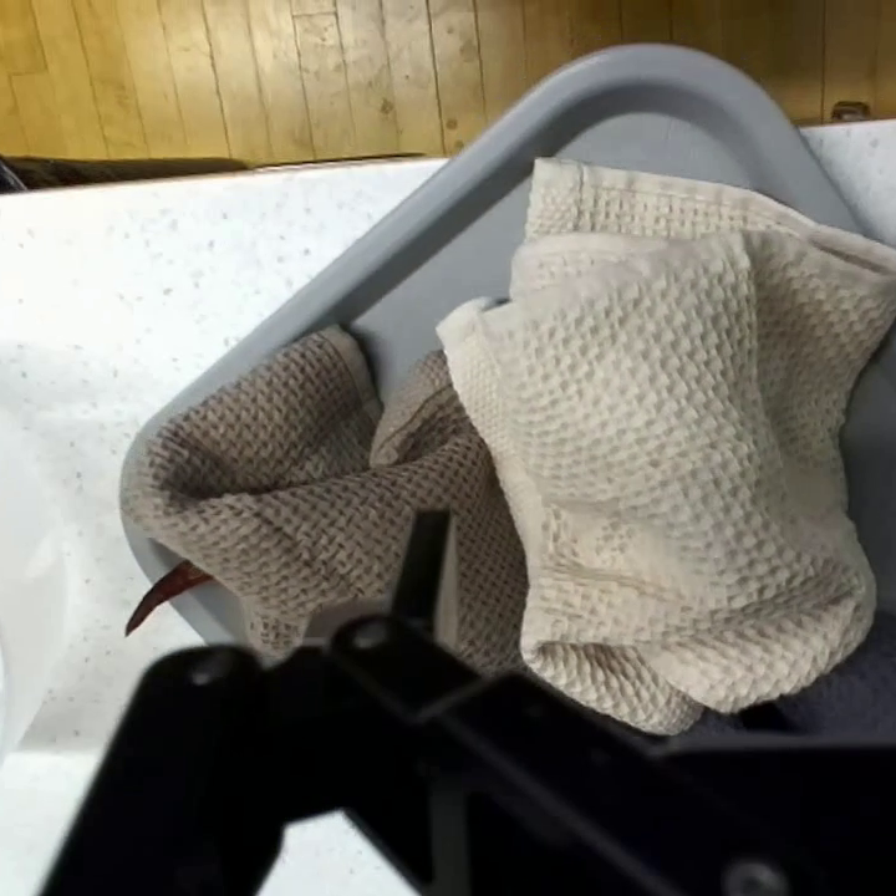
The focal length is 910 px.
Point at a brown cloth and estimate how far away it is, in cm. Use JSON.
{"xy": [322, 522], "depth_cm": 28.9}
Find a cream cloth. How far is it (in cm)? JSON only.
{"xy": [682, 472], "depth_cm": 25.6}
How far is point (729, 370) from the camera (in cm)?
26.2
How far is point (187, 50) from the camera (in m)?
1.206
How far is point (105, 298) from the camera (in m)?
0.359
